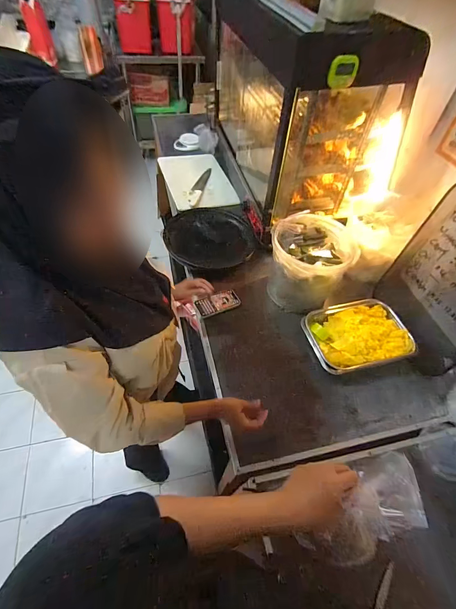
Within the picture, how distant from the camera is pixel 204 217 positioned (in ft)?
3.867

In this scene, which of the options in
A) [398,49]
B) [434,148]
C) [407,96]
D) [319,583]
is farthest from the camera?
[434,148]

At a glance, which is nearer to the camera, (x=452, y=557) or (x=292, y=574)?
(x=292, y=574)

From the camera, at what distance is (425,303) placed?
104.6 cm

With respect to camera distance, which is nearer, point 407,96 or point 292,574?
point 292,574

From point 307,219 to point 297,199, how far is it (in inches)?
5.35

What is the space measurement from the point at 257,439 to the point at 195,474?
32.68 inches

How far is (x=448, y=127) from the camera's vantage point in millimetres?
938

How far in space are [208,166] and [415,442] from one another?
1401 mm

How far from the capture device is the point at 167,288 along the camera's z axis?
2.252 ft

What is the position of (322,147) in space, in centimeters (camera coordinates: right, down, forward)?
(29.4, -48.6, 96.9)

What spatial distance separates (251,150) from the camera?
1.147m

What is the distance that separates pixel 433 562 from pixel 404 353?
48.8cm

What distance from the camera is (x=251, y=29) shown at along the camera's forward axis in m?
0.937

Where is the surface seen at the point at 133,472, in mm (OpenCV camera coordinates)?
(-451, 809, 1382)

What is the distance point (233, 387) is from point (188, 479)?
2.856ft

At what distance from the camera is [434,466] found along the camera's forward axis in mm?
758

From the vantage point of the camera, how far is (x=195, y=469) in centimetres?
141.5

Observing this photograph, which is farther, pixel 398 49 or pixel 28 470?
pixel 28 470

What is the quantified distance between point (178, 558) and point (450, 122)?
128.9 cm

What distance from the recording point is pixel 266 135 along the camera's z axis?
1.018m

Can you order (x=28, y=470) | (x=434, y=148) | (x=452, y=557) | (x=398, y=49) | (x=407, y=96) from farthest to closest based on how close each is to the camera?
(x=28, y=470)
(x=434, y=148)
(x=407, y=96)
(x=398, y=49)
(x=452, y=557)

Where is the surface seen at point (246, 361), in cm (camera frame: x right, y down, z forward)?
(5.3, 17.2, 87.9)
